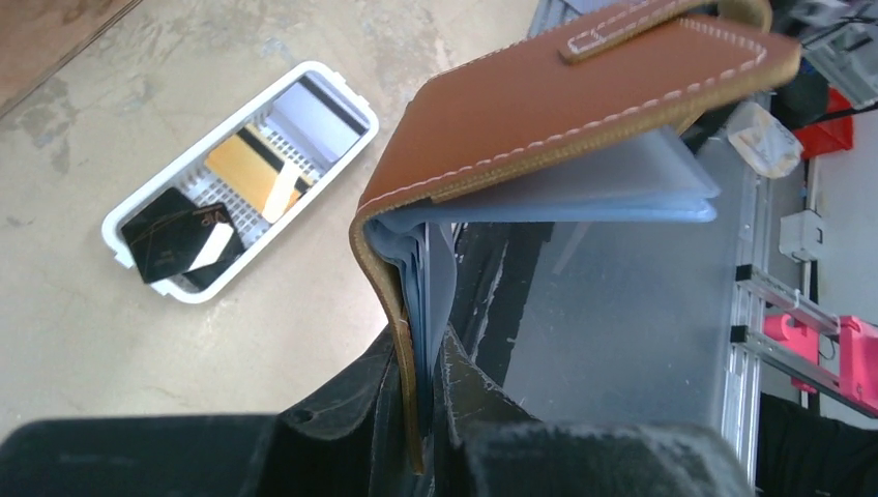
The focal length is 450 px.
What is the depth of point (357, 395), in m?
0.08
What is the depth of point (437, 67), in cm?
59.5
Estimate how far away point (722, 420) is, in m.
0.68
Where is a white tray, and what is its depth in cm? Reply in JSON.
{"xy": [184, 175], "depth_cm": 40.5}
